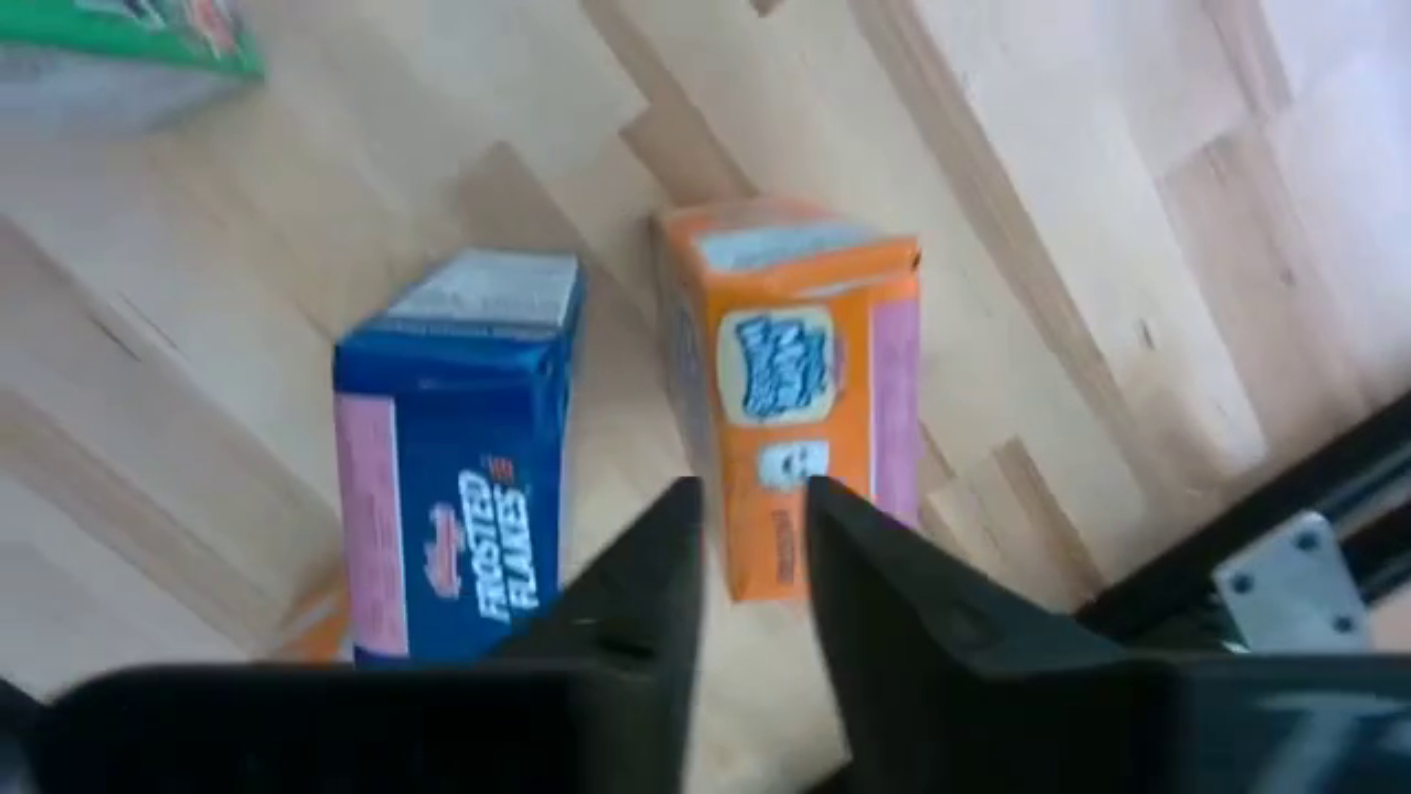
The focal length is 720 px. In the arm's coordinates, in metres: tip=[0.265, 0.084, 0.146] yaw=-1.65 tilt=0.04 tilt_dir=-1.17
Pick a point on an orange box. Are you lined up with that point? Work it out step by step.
Orange box: pixel (790, 316)
Spot straight below the gripper: (749, 431)
Offset right in the picture ≈ 0.007 m
Offset up in the picture ≈ 0.023 m
Picture right, in the arm's axes = (cos(yaw), sin(yaw)) = (cos(-1.65), sin(-1.65)) = (-0.079, -0.997)
Picture up, in the arm's axes = (-sin(yaw), cos(yaw)) = (0.997, -0.079)
Move = offset right × picture right + offset up × picture up = 0.007 × (-0.079, -0.997) + 0.023 × (0.997, -0.079) = (0.022, -0.009) m
Target = tip + move = (0.265, 0.084) + (0.022, -0.009) = (0.287, 0.075) m
Length of the move = √(0.022² + (-0.009)²) = 0.024 m
Lined up (within 0.02 m)? 0.024 ≥ 0.02, so no
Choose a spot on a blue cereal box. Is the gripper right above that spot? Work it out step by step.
Blue cereal box: pixel (453, 367)
Spot straight below the gripper: (749, 431)
Offset right in the picture ≈ -0.055 m
Offset up in the picture ≈ 0.014 m
Picture right, in the arm's axes = (cos(yaw), sin(yaw)) = (cos(-1.65), sin(-1.65)) = (-0.079, -0.997)
Picture up, in the arm's axes = (-sin(yaw), cos(yaw)) = (0.997, -0.079)
Move = offset right × picture right + offset up × picture up = -0.055 × (-0.079, -0.997) + 0.014 × (0.997, -0.079) = (0.018, 0.054) m
Target = tip + move = (0.265, 0.084) + (0.018, 0.054) = (0.283, 0.138) m
Length of the move = √(0.018² + 0.054²) = 0.057 m
Lined up (within 0.02 m)? 0.057 ≥ 0.02, so no
